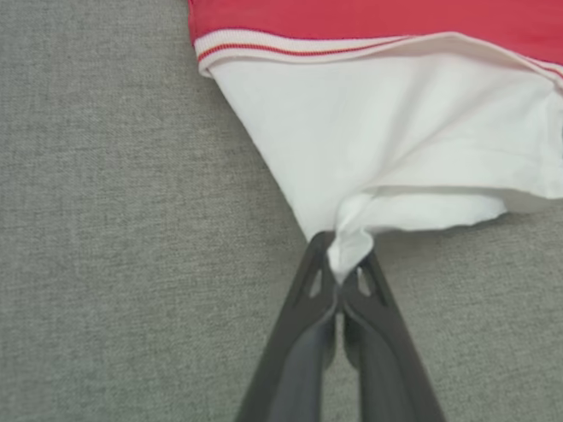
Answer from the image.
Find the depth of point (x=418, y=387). 6.3 centimeters
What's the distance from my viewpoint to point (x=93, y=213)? 15.6 centimeters
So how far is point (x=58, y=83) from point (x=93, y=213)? 6.3 centimeters
